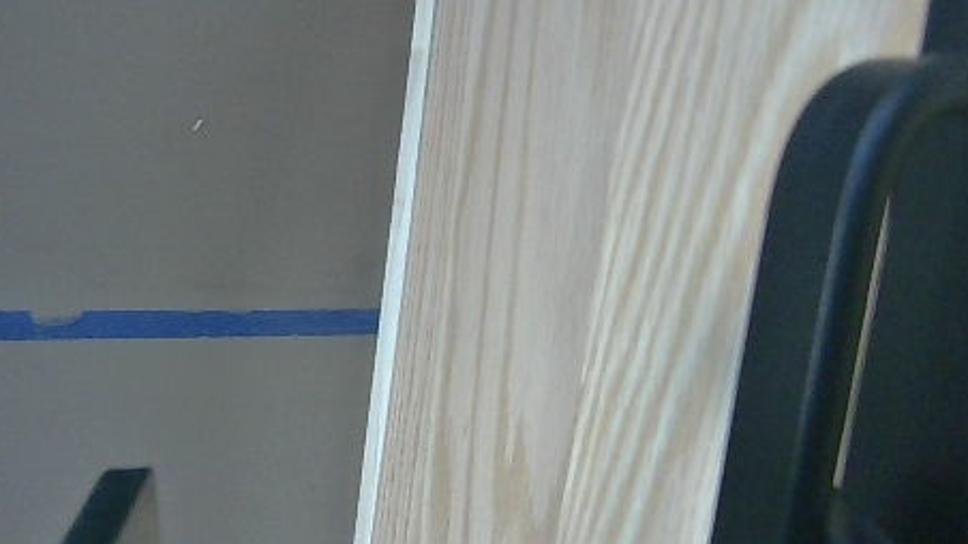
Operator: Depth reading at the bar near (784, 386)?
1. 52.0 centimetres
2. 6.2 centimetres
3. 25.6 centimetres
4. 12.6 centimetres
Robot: 4.
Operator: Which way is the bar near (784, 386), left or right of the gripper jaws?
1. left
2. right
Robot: 2.
